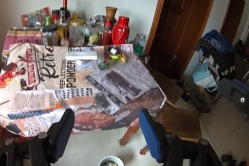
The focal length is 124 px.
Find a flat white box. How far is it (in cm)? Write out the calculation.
Position in the image: (81, 55)
Edges: (65, 55), (97, 55)
Size in pixels = 97 − 65 = 32 px
Actual size ≈ 15.5 cm
Depth = focal length × actual size ÷ size in pixels = 124 × 15.5 ÷ 32 = 60.1 cm
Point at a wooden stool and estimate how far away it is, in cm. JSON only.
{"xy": [180, 121], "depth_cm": 71.6}
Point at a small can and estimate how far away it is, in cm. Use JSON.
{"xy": [102, 66], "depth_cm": 54.7}
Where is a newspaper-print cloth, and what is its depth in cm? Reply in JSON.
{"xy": [74, 88], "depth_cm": 47.4}
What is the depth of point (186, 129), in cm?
66.7
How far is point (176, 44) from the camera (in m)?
1.640
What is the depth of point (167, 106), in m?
0.811
